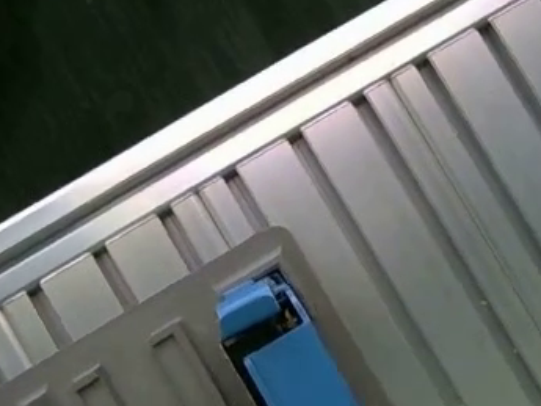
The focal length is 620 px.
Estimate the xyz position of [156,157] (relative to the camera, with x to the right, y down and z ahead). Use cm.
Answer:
(-6.0, -2.4, 33.1)

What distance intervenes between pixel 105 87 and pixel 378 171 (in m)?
0.93

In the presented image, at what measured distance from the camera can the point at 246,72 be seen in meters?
1.17

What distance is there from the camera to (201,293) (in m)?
0.32

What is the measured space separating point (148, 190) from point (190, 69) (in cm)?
87.6

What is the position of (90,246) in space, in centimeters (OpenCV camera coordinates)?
(-9.5, 2.3, 32.8)

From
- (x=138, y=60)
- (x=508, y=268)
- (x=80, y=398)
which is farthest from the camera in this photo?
(x=138, y=60)

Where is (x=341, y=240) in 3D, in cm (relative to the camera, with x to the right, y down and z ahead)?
(3.7, 2.0, 32.7)

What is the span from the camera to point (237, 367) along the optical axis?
17.0 centimetres

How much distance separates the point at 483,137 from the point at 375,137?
2.29 inches

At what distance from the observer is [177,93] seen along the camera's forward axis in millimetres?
1164

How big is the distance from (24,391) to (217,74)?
915mm

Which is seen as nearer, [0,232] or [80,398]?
[80,398]

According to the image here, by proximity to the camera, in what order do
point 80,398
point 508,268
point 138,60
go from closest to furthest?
point 80,398
point 508,268
point 138,60

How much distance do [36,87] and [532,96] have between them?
1027mm

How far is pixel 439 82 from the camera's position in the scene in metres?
0.34

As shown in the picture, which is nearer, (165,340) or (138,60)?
(165,340)

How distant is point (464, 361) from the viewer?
0.32 meters

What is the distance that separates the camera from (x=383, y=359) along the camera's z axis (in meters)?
0.32

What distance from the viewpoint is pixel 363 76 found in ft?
1.09

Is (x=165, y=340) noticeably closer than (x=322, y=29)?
Yes

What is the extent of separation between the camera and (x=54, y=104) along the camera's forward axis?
1164 millimetres

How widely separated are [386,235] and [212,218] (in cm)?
9.3
